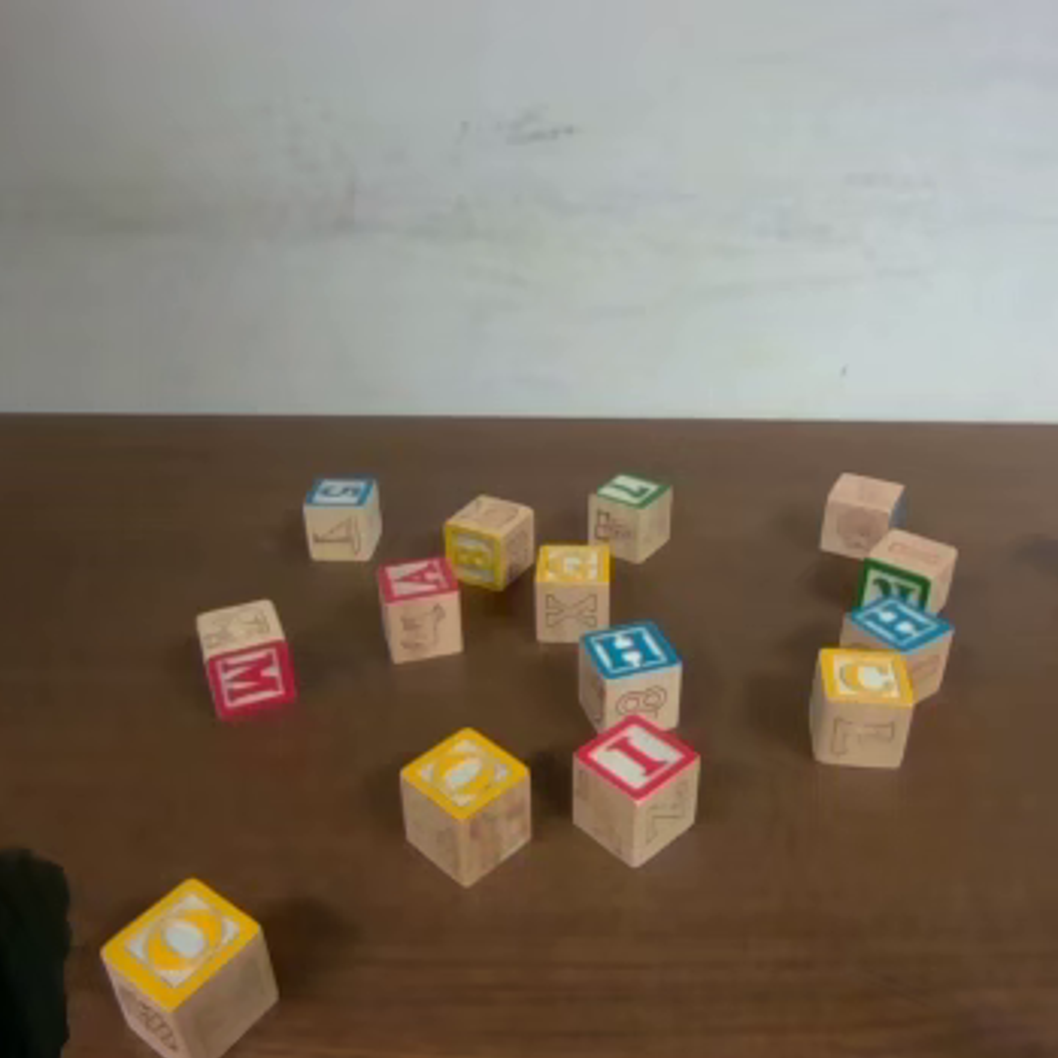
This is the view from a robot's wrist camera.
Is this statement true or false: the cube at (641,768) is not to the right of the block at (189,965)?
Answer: false
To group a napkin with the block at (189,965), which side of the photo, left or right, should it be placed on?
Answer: left
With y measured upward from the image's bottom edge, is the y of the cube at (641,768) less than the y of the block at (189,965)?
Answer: no
